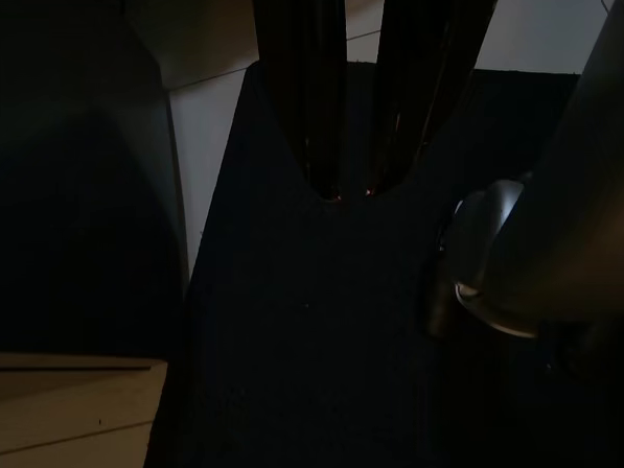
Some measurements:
Work out which of the black mat at pixel x=318, y=329 and the surface at x=178, y=142 is closer to the camera.
the black mat at pixel x=318, y=329
What distance separates the surface at x=185, y=153 from the camera? [centimeters]
72.3cm
Quick one: depth of the surface at x=252, y=197? [centimeters]
64.8cm
Determine whether the surface at x=369, y=345 is positioned at a distance of less than 30cm from the camera.
no
What's the z-distance of the surface at x=316, y=293 from the camera? [centimeters]
59.8cm
How much distance separates the camera from the surface at x=239, y=381? [centimeters]
56.9cm
the depth at the surface at x=231, y=440? [centimeters]
54.8cm
